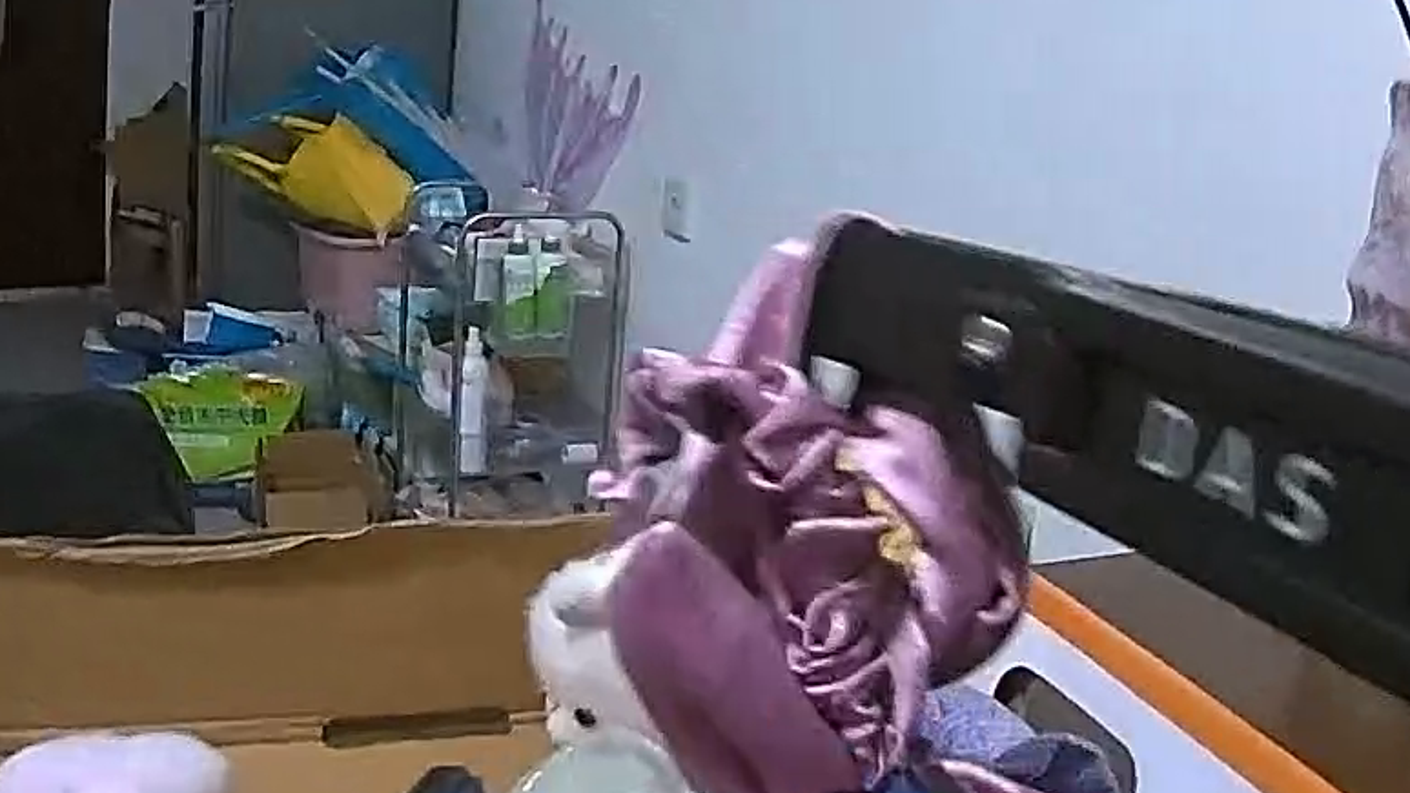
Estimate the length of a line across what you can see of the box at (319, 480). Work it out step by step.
Real size ≈ 19.7 cm
Opposite edges: (255, 480), (379, 480)
Size in pixels = 379 - 255 = 124 px
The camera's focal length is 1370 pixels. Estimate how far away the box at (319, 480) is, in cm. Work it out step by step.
Distance from the camera = focal length · real size / size in pixels = 1370 · 19.7 / 124 = 217.7 cm
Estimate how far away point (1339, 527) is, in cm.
8.4
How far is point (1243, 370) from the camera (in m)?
0.09
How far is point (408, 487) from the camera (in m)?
2.15
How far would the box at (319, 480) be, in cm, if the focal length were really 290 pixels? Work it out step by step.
Distance from the camera = focal length · real size / size in pixels = 290 · 19.7 / 124 = 46.1 cm
